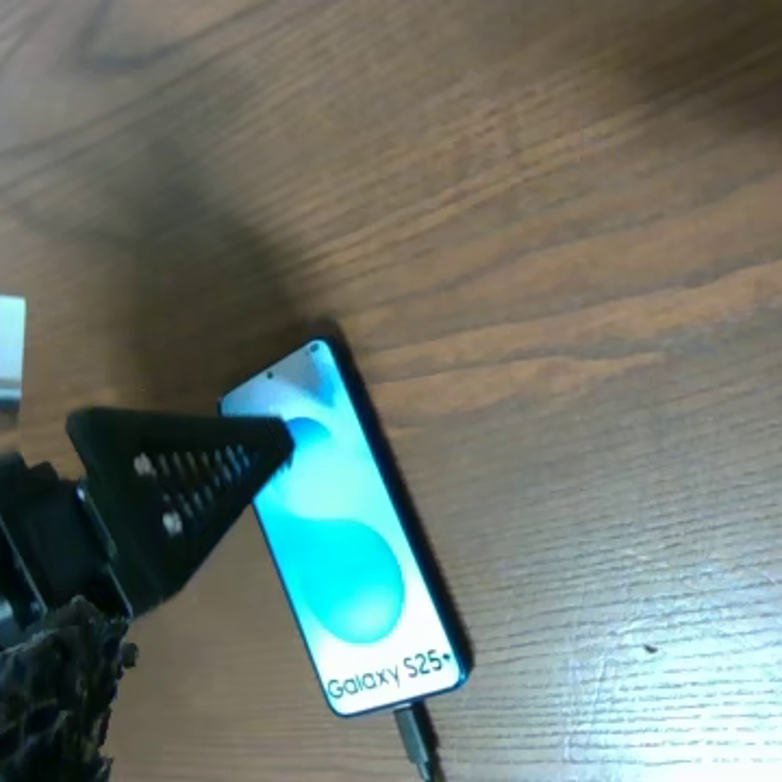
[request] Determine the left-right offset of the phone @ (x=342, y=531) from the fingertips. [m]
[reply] The off-center distance of the phone @ (x=342, y=531) from the gripper centerline is 0.041 m to the left.
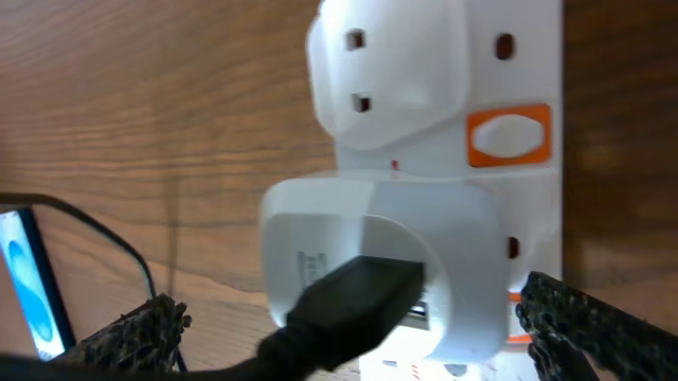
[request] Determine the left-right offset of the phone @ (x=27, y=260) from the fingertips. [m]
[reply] The off-center distance of the phone @ (x=27, y=260) from the gripper centerline is 0.279 m to the left.
